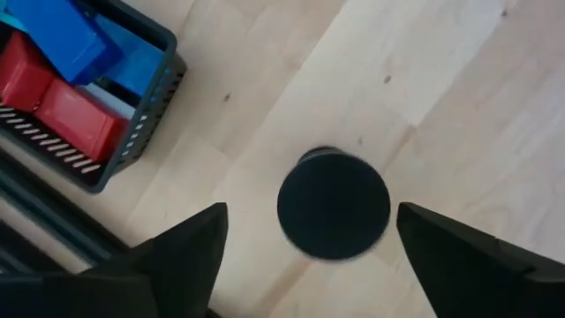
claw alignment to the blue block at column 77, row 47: 13.9 cm left, then 6.2 cm up.
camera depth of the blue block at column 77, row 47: 17.5 cm.
